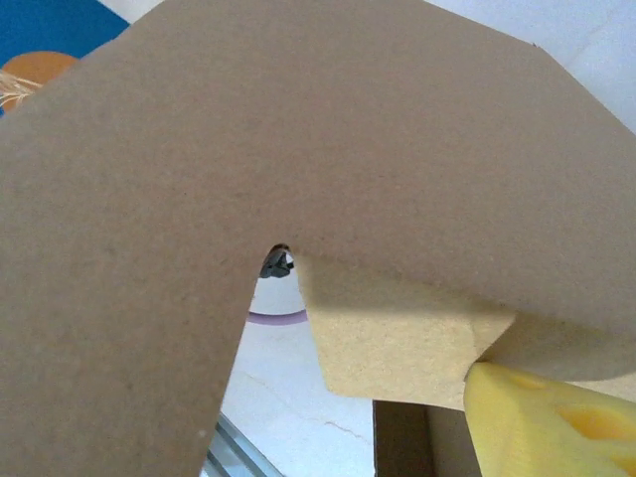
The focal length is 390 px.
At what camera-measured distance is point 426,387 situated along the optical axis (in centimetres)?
10.3

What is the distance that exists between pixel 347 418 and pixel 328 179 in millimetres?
304

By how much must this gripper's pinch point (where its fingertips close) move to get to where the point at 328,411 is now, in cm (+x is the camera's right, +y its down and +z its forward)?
(1.0, 12.3, 25.7)

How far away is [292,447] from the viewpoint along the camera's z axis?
1.190ft

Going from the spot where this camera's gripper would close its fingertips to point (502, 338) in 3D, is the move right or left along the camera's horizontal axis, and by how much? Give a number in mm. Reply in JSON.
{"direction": "right", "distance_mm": 37}

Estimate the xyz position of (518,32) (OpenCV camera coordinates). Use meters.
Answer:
(0.187, -0.191, 0.357)

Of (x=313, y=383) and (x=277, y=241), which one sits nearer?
(x=277, y=241)

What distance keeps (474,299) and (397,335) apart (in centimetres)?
2.0

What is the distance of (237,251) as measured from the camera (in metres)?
0.067

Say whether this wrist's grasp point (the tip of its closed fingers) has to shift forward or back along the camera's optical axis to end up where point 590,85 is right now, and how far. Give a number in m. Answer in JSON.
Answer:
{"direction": "forward", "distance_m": 0.201}

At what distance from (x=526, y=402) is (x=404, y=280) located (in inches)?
1.24

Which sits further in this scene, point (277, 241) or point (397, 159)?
point (397, 159)

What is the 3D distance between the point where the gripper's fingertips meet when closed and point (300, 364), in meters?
0.314

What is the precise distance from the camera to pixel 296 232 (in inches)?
2.77

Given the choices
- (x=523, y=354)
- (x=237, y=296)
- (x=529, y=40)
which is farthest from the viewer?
(x=529, y=40)

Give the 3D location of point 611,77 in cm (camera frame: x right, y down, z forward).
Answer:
(21.9, -12.0, 28.7)

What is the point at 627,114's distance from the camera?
0.271 m

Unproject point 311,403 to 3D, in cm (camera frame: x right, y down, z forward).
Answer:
(-0.4, 15.6, 36.6)

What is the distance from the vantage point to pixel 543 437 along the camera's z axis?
0.064 meters

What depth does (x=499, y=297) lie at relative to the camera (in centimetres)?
7.2

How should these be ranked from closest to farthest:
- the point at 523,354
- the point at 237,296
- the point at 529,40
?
the point at 237,296 → the point at 523,354 → the point at 529,40

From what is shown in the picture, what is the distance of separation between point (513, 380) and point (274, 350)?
369mm

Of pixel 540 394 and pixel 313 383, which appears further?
pixel 313 383

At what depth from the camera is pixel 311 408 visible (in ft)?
1.193

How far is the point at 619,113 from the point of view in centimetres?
27.4

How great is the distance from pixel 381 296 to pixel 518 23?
398 mm

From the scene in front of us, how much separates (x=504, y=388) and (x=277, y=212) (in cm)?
5.7
